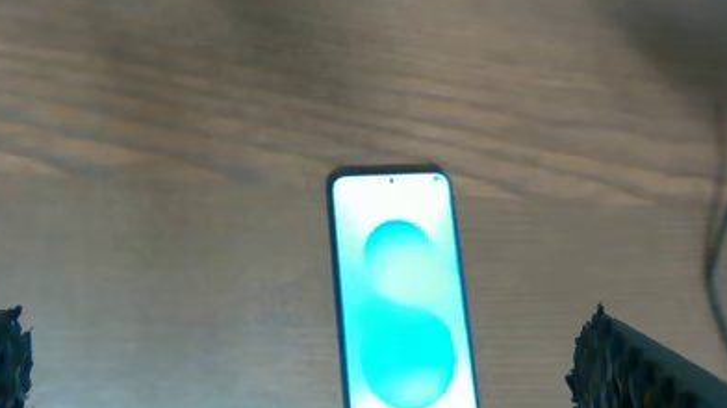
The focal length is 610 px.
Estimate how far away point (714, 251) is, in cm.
40.6
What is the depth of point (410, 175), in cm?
35.6
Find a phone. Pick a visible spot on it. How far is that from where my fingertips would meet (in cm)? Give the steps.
Where the fingertips would meet: pixel (301, 347), depth ≈ 9.5 cm
Phone: pixel (407, 362), depth ≈ 32.7 cm
Forward = object depth - fingertip depth = 32.7 - 9.5 = 23.2 cm
Right of the fingertips ≈ 5.5 cm
Down from the fingertips ≈ 9.1 cm
Total distance = √(forward² + right² + down²) = √(23.2² + 5.5² + 9.1²) = 25.5 cm
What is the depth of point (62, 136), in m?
0.320
